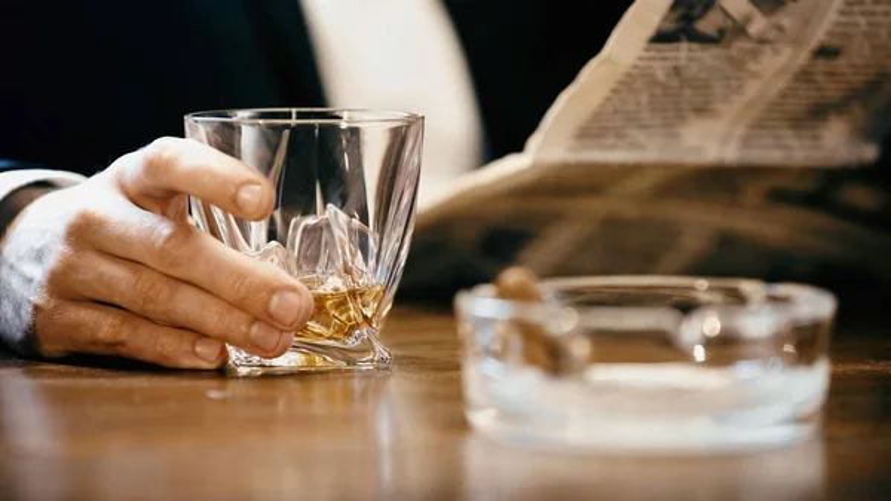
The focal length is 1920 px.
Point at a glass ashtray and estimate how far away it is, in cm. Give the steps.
Position in the image: (648, 363)
Edge pixels: (464, 366), (829, 363)
Span in pixels = sqrt((829 - 464)^2 + (366 - 363)^2) = 365 px
Actual span: about 11.8 cm
Depth = focal length * actual span / span in pixels = 1920 * 11.8 / 365 = 62.1 cm
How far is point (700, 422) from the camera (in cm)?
61.7
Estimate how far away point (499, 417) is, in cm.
63.4
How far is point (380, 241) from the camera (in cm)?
77.9
